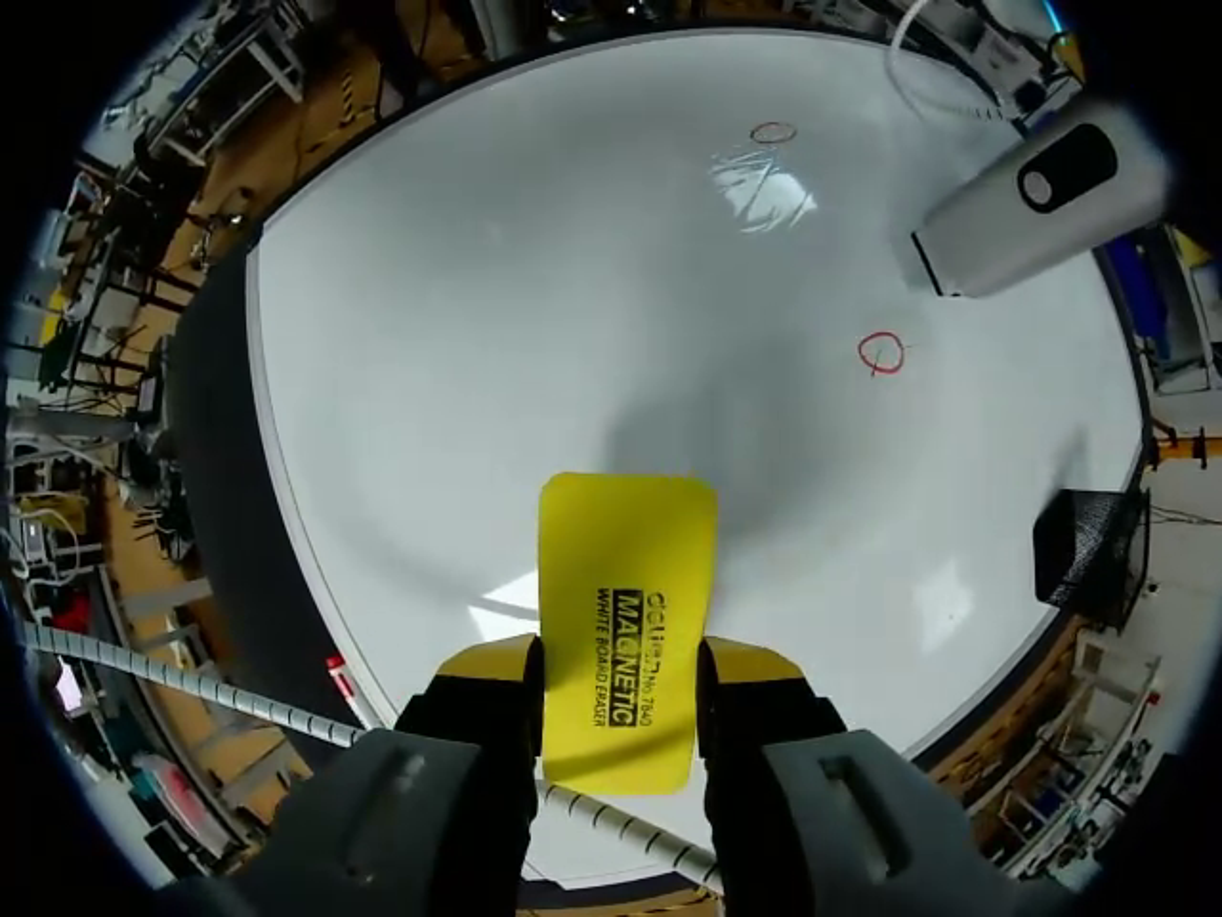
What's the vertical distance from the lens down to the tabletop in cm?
The camera is at 18.0 centimetres.
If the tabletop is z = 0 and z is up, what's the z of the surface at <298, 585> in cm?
It's 0.0 centimetres up.
